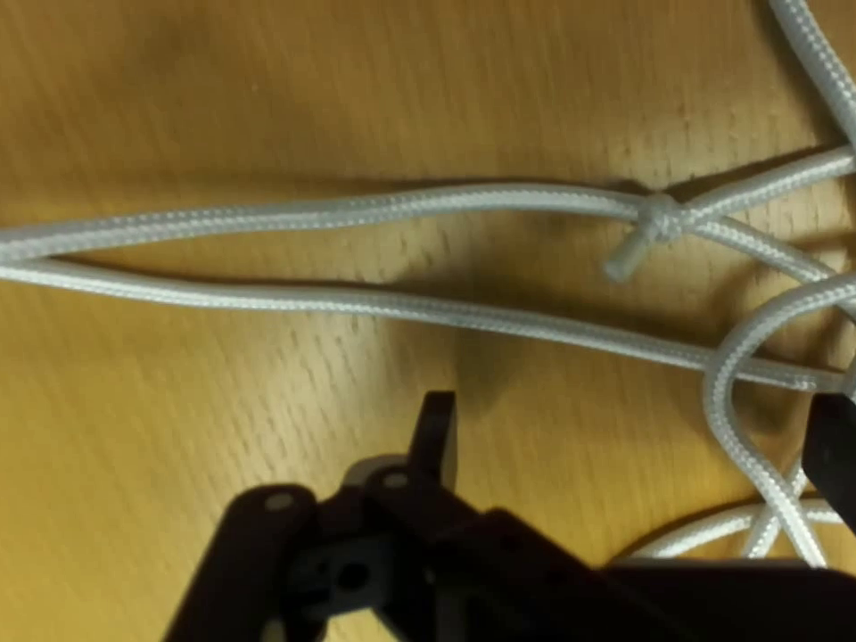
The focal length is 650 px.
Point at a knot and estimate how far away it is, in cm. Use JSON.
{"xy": [660, 228], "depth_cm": 15.3}
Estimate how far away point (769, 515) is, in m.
0.178
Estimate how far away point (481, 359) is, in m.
0.170
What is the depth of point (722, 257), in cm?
16.2
